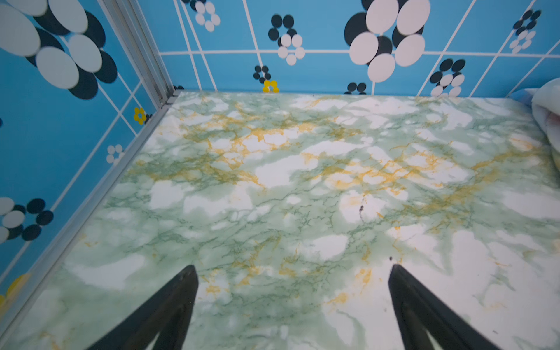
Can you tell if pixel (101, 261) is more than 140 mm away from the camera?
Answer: yes
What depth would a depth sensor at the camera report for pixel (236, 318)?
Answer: 172 mm
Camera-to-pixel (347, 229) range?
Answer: 226 mm
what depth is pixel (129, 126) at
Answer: 369 mm
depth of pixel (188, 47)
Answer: 390 mm
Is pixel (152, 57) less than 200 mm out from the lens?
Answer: no
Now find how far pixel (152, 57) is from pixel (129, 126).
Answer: 133 mm
